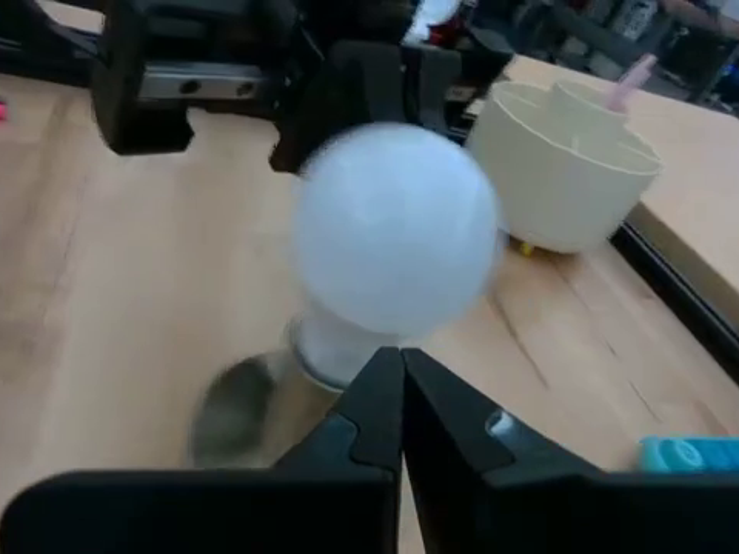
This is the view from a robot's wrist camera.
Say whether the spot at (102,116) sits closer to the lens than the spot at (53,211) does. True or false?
True.
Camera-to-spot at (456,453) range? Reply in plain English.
6.5 centimetres from the camera.
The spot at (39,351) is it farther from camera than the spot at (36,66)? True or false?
False.
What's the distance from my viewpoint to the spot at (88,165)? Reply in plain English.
The camera is 32.9 centimetres from the spot at (88,165).
